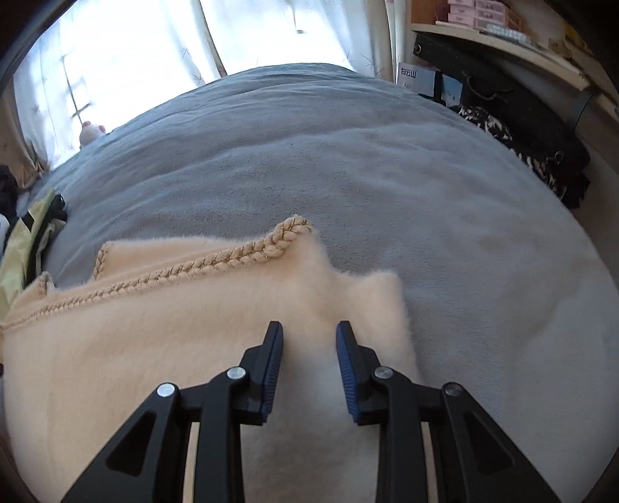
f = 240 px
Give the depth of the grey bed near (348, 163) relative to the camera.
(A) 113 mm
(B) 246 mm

B

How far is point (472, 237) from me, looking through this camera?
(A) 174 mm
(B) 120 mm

A

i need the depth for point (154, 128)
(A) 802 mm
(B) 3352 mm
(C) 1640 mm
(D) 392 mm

D

